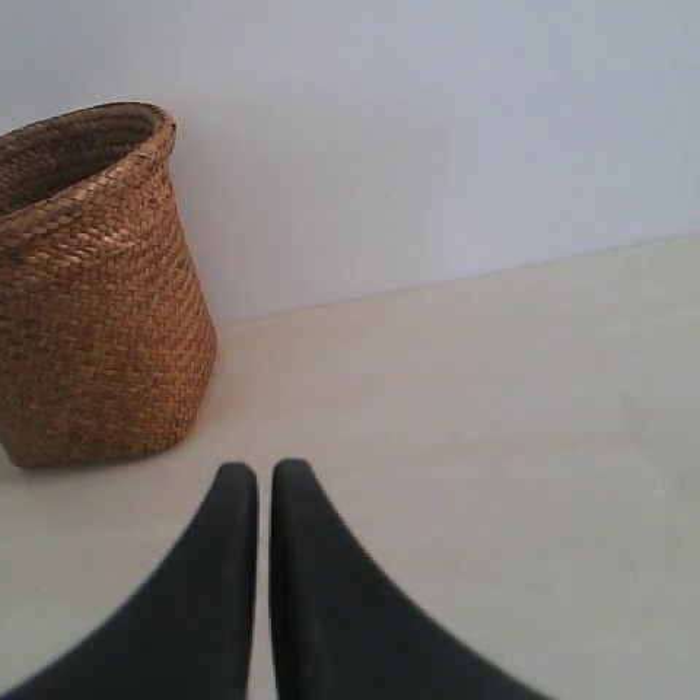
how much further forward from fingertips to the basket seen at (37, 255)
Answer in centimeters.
36.0 cm
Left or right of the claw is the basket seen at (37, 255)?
left
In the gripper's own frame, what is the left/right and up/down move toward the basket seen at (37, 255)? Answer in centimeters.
left: 14.6 cm, then down: 5.3 cm
